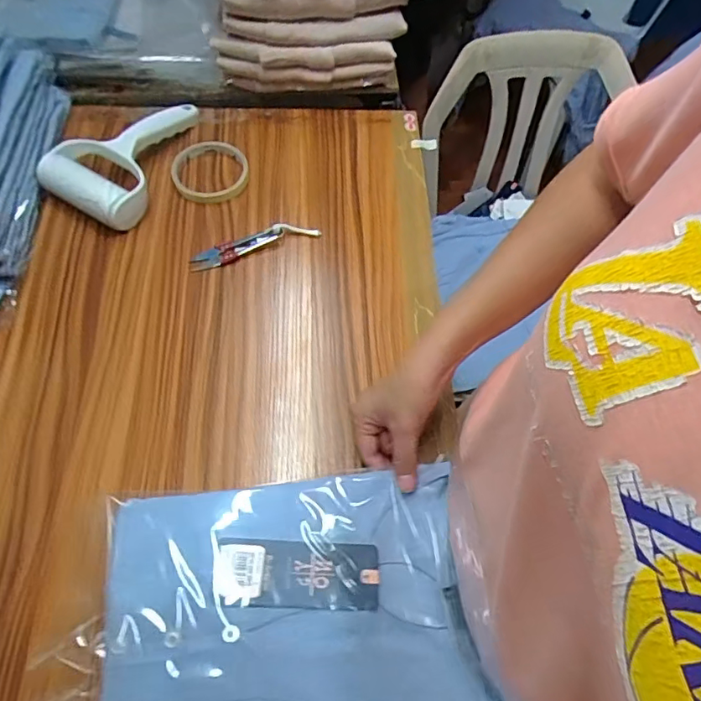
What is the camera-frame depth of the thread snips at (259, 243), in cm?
55.1
